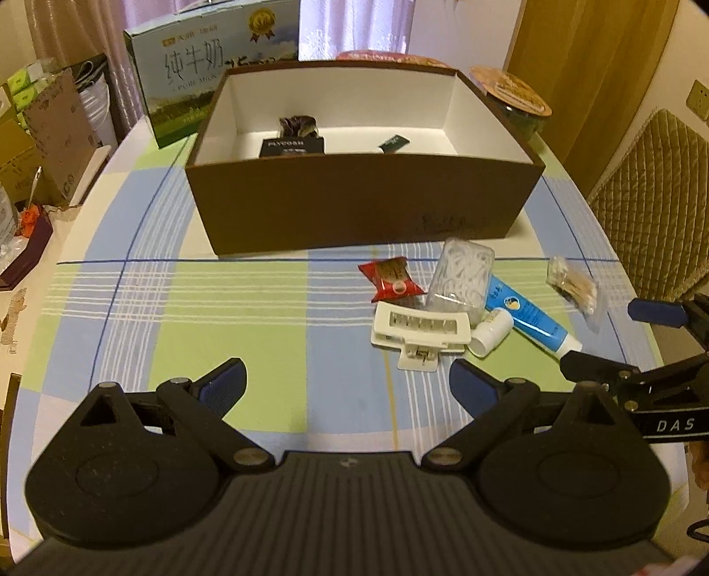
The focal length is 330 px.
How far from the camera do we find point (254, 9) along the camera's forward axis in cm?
34.9

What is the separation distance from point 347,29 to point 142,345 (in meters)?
1.379

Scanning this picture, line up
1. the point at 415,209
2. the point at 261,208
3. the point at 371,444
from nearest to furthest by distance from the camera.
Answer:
the point at 371,444, the point at 261,208, the point at 415,209

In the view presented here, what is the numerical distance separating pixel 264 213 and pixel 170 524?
276 millimetres

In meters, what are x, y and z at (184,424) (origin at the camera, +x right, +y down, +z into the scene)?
(-0.041, 0.036, 0.070)

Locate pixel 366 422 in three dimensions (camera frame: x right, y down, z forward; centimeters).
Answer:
(1.5, 11.3, 24.9)

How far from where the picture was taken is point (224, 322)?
0.958 ft

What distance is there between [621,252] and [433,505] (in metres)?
0.988

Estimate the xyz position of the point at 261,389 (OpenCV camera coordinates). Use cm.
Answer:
(-7.2, 9.0, 25.9)

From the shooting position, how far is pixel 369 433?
0.799 ft

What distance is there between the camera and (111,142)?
113.0 centimetres

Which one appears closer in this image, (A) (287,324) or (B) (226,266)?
(A) (287,324)

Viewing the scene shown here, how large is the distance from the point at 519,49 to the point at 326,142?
0.493 meters

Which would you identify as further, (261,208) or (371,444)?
(261,208)

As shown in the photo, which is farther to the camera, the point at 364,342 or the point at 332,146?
the point at 332,146

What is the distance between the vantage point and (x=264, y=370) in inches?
10.62

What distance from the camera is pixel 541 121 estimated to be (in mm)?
419

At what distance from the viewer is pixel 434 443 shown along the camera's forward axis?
24.0cm

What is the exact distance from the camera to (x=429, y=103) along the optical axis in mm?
450

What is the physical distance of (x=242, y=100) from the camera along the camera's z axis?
0.406 m

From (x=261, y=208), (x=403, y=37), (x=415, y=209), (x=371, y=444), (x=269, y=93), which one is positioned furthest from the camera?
(x=403, y=37)

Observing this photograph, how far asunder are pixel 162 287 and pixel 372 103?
382 mm

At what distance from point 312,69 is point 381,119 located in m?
0.137
